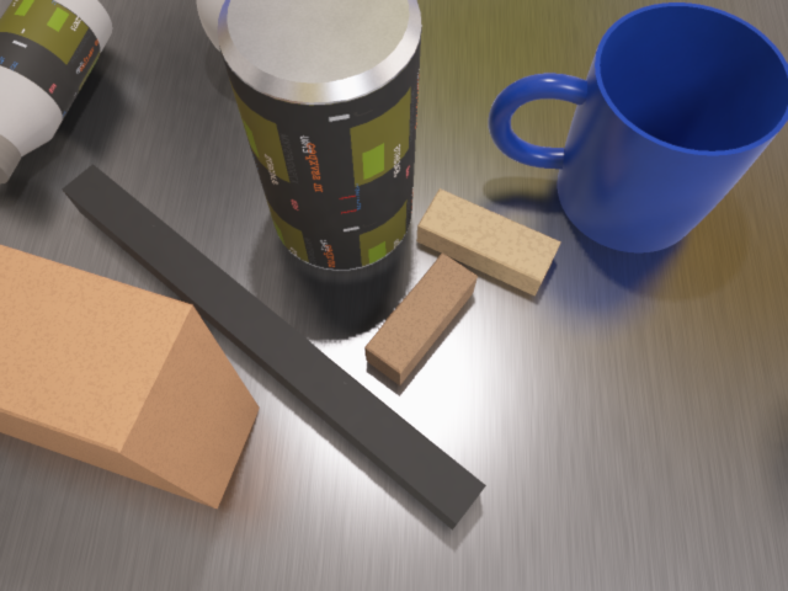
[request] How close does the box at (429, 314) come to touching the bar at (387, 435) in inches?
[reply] ~0.5 in
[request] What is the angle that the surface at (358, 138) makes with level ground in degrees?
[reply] ~90°
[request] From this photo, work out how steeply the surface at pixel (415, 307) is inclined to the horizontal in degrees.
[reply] ~0°
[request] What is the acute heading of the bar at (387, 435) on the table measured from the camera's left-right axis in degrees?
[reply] ~40°
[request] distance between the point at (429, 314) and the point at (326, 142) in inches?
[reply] ~3.7 in
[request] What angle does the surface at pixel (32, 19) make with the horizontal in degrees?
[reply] ~13°
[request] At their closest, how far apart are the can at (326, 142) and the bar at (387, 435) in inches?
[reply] ~1.2 in
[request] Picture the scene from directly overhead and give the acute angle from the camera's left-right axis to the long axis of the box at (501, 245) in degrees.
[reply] ~28°
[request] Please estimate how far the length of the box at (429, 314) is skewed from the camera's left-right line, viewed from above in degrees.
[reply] ~53°
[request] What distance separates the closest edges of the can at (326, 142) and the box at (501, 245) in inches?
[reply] ~0.2 in
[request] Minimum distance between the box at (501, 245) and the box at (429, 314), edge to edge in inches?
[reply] ~0.3 in
